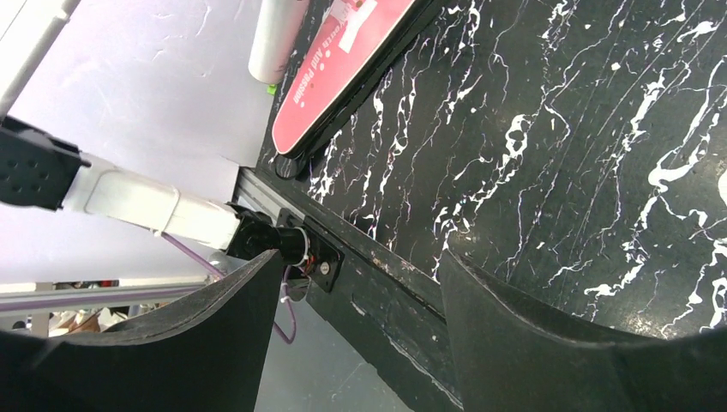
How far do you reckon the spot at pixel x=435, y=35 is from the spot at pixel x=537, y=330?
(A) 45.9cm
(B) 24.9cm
A
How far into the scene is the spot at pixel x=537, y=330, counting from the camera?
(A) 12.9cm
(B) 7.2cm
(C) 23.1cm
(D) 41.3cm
B
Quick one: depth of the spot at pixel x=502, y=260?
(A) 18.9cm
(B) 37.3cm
B
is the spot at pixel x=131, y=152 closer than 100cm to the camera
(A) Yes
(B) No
A
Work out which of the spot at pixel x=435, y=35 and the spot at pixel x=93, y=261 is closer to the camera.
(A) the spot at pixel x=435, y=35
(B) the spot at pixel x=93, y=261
A
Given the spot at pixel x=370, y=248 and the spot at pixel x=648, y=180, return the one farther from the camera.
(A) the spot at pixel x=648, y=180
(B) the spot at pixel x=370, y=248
B
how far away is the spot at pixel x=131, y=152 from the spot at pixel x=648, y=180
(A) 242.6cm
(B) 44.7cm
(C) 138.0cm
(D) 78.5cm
D
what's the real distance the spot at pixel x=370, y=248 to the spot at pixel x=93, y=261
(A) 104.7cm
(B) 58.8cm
B
